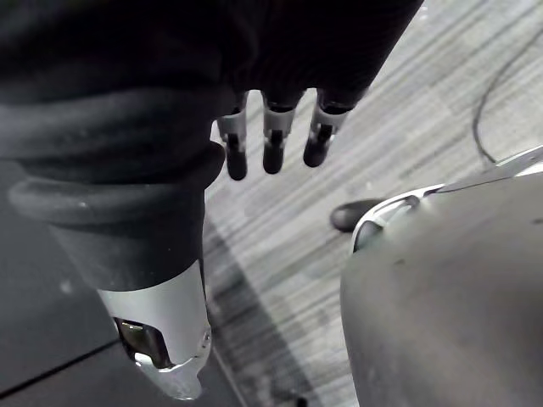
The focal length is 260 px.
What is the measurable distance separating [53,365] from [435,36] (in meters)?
0.792

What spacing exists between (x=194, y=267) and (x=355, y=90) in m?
0.083

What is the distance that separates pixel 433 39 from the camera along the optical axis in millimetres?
510

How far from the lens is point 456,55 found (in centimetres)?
49.6

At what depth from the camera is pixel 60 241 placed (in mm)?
61

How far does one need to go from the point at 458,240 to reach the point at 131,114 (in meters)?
0.167

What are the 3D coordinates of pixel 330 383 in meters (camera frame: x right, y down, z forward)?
(0.150, 0.396, 0.596)

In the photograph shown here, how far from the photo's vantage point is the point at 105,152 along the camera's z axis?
0.048m

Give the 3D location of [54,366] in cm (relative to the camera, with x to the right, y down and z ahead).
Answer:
(-21.2, 15.3, 25.2)

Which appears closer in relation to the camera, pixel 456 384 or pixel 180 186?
pixel 180 186

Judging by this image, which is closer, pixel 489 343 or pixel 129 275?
pixel 129 275

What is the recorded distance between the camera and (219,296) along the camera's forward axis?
696mm

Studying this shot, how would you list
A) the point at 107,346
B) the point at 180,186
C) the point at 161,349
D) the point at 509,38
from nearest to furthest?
the point at 180,186, the point at 161,349, the point at 107,346, the point at 509,38

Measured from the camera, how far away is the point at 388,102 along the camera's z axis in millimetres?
541

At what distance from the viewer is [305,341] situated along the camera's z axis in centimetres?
61.5

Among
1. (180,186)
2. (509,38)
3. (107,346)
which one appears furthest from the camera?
(509,38)

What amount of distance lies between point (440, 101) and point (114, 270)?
634 millimetres

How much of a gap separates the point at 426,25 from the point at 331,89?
618 millimetres

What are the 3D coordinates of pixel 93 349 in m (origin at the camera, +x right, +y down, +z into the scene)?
(-0.197, 0.155, 0.290)

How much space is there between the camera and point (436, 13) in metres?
0.505

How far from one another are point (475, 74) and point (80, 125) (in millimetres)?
670

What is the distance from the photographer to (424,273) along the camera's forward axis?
0.457 feet
